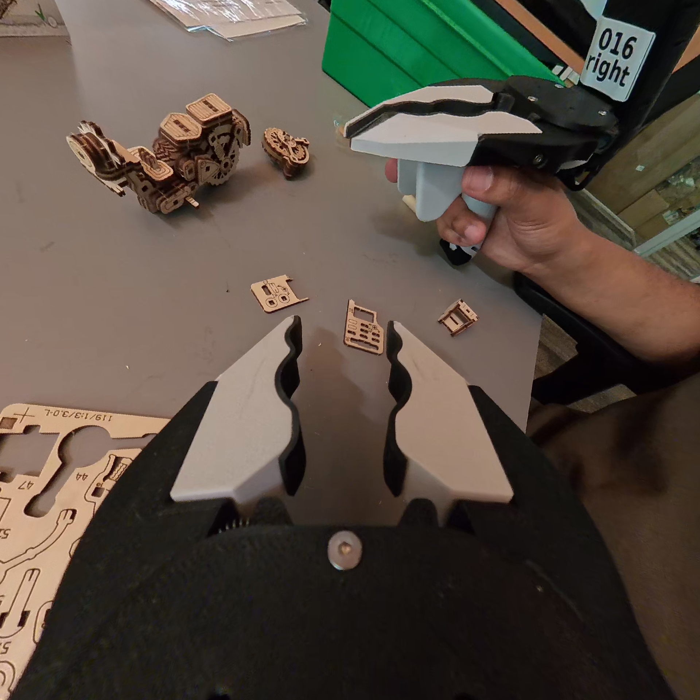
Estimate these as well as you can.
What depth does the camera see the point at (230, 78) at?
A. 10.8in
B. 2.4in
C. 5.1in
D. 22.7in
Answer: A
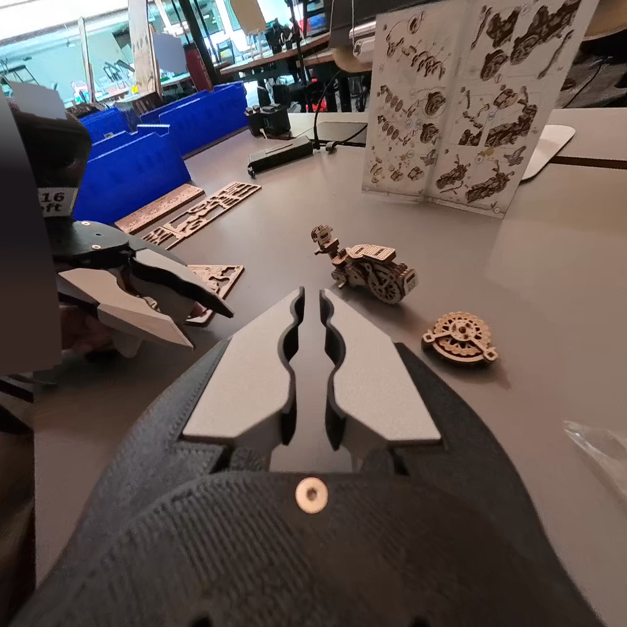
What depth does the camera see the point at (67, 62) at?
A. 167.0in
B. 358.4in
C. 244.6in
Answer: A
